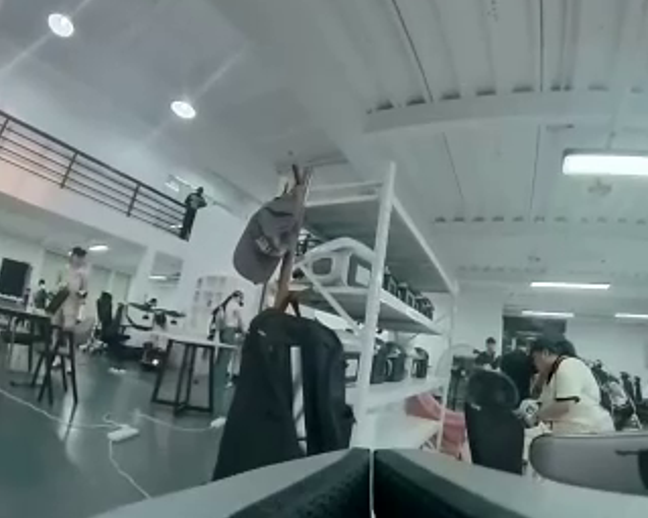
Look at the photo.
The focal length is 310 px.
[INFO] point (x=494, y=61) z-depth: 1.56 metres.
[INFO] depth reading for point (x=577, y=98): 1.46 metres.
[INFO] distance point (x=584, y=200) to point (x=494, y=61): 2.00 metres.
